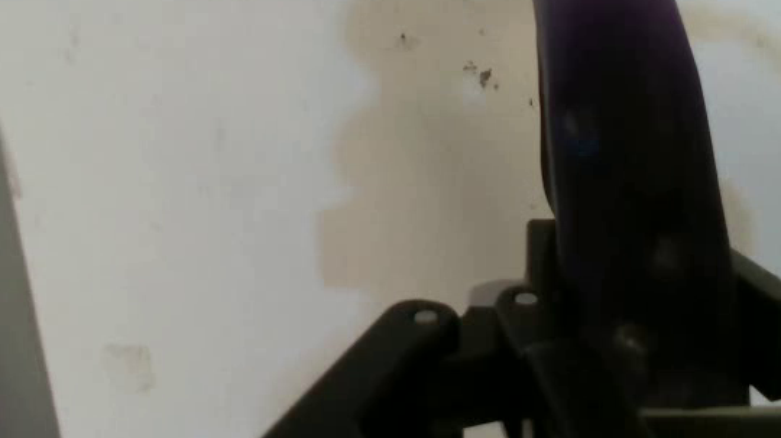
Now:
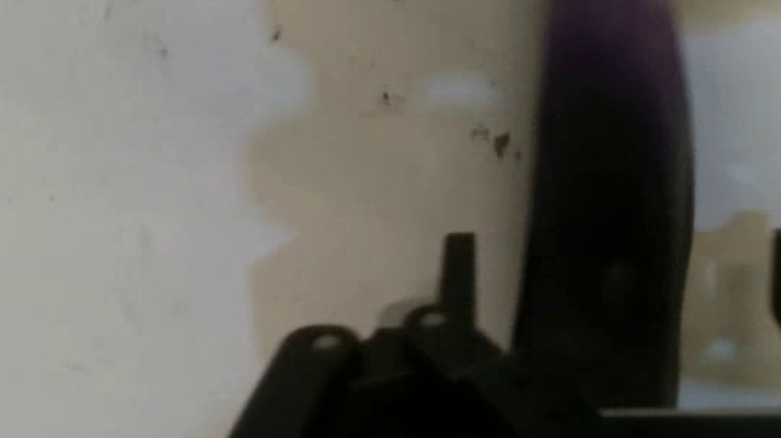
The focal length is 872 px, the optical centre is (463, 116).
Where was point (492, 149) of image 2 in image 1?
[478, 81]
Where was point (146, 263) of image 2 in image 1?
[220, 150]
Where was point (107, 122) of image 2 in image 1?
[202, 42]
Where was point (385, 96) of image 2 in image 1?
[402, 36]
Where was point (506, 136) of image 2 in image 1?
[489, 72]
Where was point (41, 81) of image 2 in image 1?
[157, 9]
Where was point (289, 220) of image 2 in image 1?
[327, 125]
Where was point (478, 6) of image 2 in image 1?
out of view
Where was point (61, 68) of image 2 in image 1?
[173, 0]
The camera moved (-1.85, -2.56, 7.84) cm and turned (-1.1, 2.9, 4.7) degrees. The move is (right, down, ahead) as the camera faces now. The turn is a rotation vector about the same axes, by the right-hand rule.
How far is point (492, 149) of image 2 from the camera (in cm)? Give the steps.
In image 1: (478, 81)
Lens distortion: small
Corrected for the turn = (478, 81) rotated by (1.1, -2.9, -4.7) degrees = (430, 65)
Parallax in y = 65 - 149 = -84 px
Pixels from centre = 65 - 116 = -51 px
Depth = (focal length * move down - pixels from centre * move ahead) / parallax = (872 * (-2.56) - (-51) * 7.84) / (-84) = (-2232.32 - (-399.84)) / (-84) = -1832.48 / (-84) = 21.8 cm
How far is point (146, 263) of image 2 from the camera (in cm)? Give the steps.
In image 1: (220, 150)
Lens distortion: small
Corrected for the turn = (220, 150) rotated by (1.1, -2.9, -4.7) degrees = (175, 156)
Parallax in y = 156 - 263 = -107 px
Pixels from centre = 156 - 116 = 40 px
Depth = (focal length * move down - pixels from centre * move ahead) / parallax = (872 * (-2.56) - 40 * 7.84) / (-107) = (-2232.32 - 313.6) / (-107) = -2545.92 / (-107) = 23.8 cm
